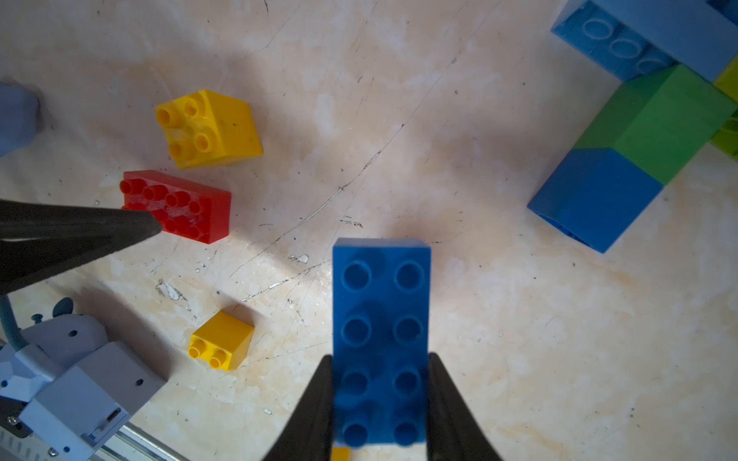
Query: Measure pixel (594,130) to pixel (287,440), straight line. Use m. Roughly is fine. Tell me briefly.
Result: The Euclidean distance from pixel (594,130) to pixel (287,440) measures 0.19 m.
Query: How far does pixel (314,244) sit from pixel (108,291)? Use m. Roughly is fine. Tell me briefly.
Result: The Euclidean distance from pixel (108,291) to pixel (314,244) measures 0.19 m.
Query: does pixel (190,304) sit further than 0.09 m away from the lens
Result: Yes.
Query: For the log: distance between pixel (656,373) and pixel (188,275)? Use m. Roughly is fine. Answer in a sentence.
Result: The segment joining pixel (656,373) and pixel (188,275) has a length of 0.35 m.
Query: Find the distance between pixel (108,291) and the camera. Use m. Roughly is fine. Tell me briefly.
Result: Judging by eye, pixel (108,291) is 0.22 m from the camera.
